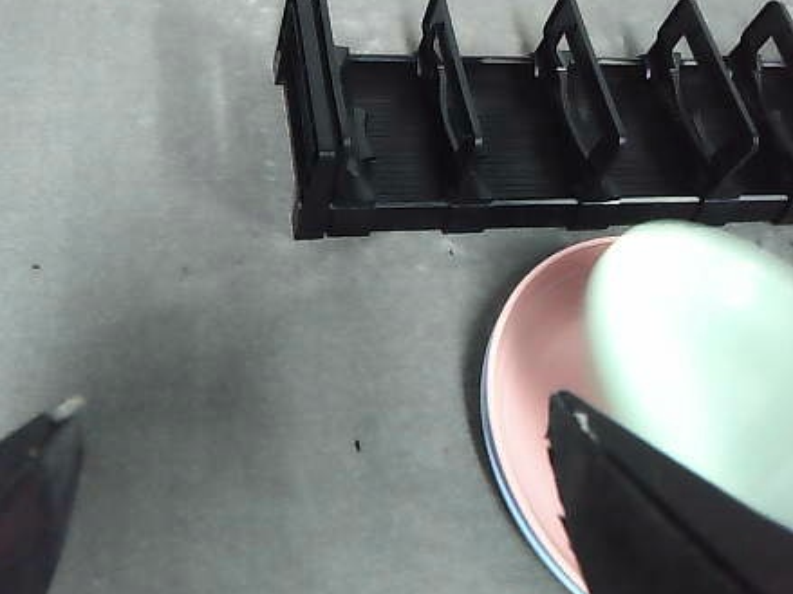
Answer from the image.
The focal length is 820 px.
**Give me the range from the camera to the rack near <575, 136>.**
46.6 centimeters

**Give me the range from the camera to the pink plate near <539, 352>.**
41.1 centimeters

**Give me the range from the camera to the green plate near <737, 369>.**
39.0 centimeters

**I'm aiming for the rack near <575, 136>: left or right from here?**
right

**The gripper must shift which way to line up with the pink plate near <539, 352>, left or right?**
right

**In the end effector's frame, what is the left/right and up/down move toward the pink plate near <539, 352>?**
right: 11.0 centimeters, down: 13.3 centimeters

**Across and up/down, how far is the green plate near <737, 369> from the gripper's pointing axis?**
right: 19.8 centimeters, down: 13.0 centimeters

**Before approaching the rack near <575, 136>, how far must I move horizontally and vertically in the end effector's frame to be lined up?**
right: 14.5 centimeters, down: 4.5 centimeters

